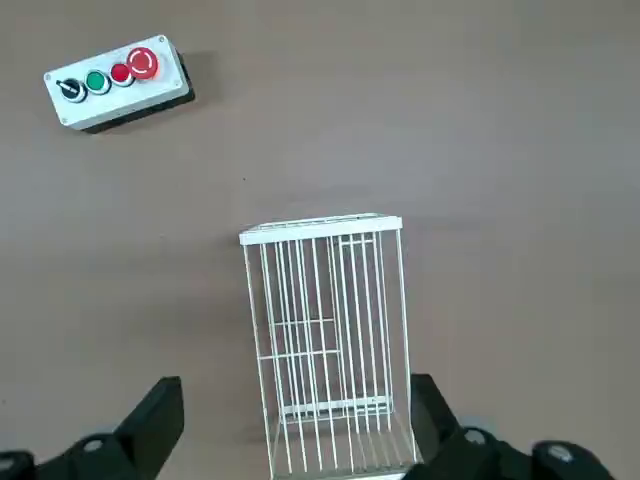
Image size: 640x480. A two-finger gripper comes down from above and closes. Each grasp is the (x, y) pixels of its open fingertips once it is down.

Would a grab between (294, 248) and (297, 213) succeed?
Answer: Yes

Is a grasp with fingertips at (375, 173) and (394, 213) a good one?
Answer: No

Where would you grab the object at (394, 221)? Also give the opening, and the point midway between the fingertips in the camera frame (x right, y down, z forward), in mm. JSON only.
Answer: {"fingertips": [[319, 214], [322, 244]], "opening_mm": 35, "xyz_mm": [-1, -14, 445]}

